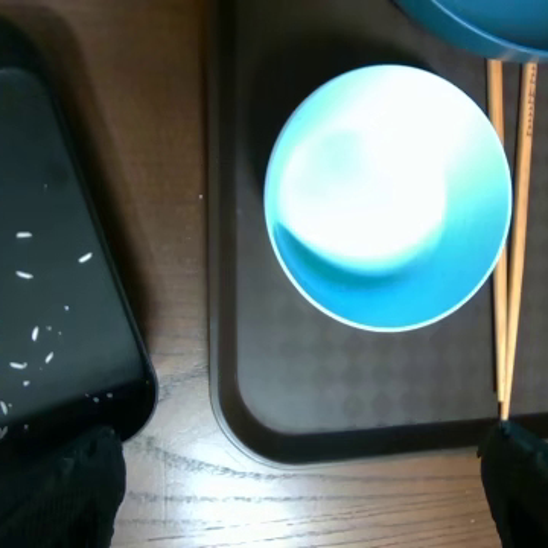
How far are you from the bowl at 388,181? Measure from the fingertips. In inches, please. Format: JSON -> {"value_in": 7.8}
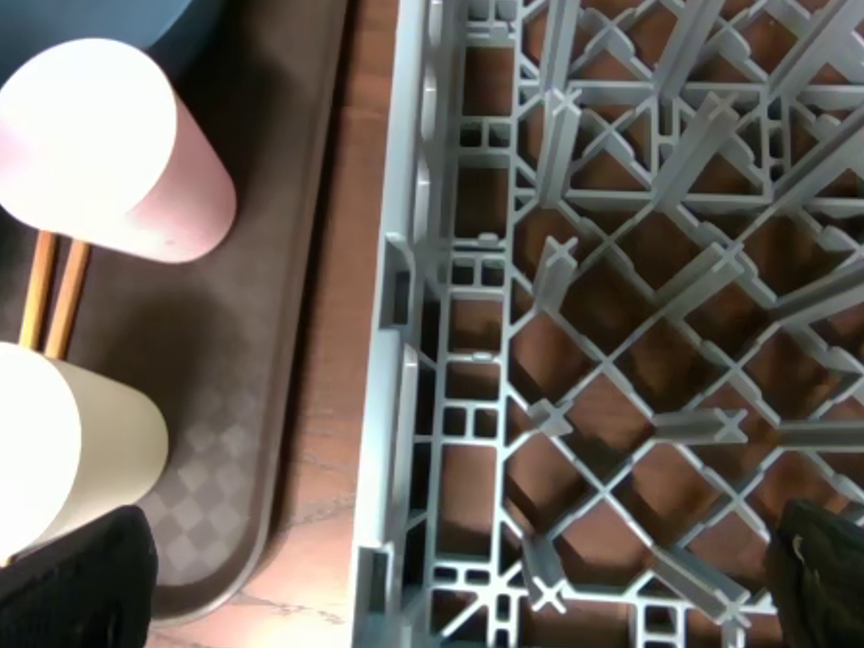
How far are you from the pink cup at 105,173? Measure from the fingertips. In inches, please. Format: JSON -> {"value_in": 8.2}
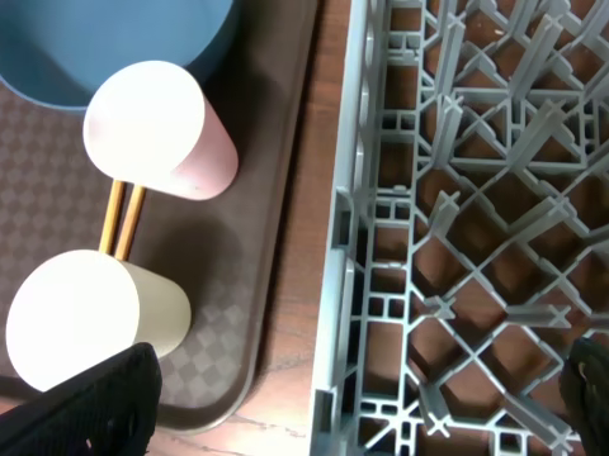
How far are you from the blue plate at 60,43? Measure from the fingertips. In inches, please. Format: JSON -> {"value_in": 15.8}
